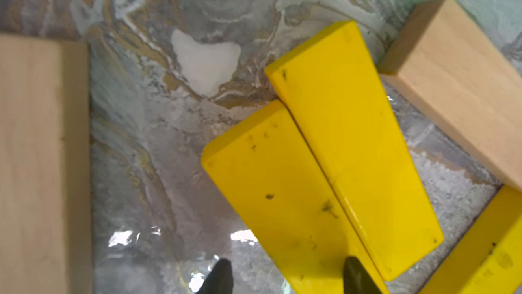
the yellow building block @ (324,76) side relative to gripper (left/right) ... right
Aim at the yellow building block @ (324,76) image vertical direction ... up
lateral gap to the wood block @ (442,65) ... 52mm right
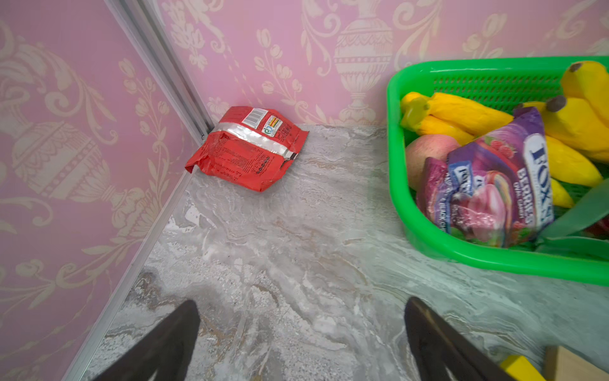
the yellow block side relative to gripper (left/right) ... right
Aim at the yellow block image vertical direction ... down
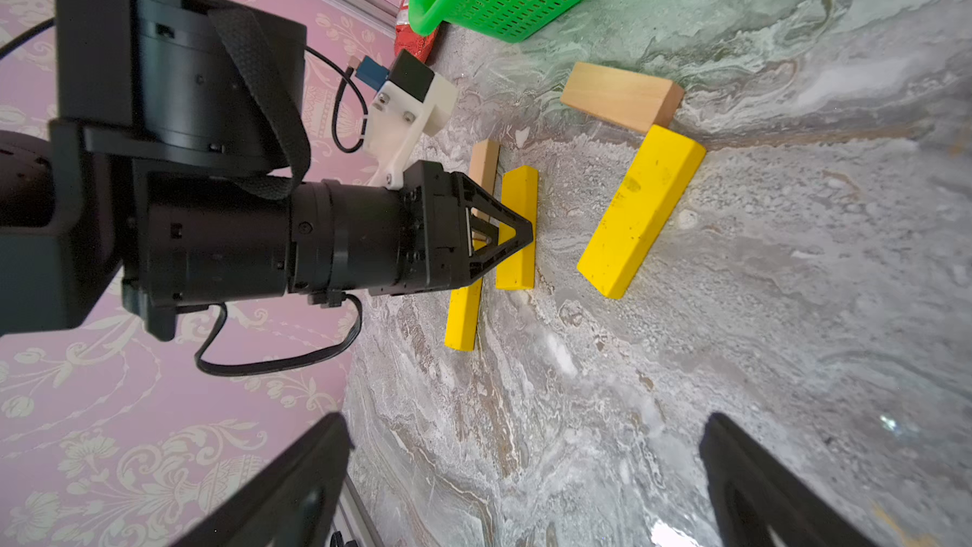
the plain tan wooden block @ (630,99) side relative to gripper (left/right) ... right
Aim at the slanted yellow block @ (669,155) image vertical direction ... up
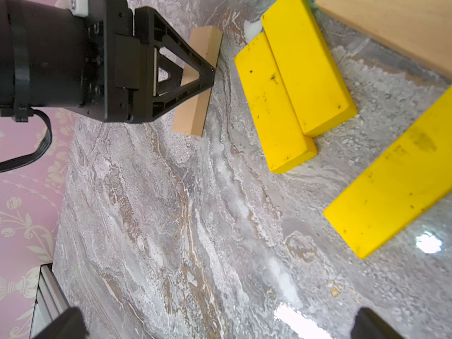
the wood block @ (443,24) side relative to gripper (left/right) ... right
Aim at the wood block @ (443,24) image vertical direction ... up
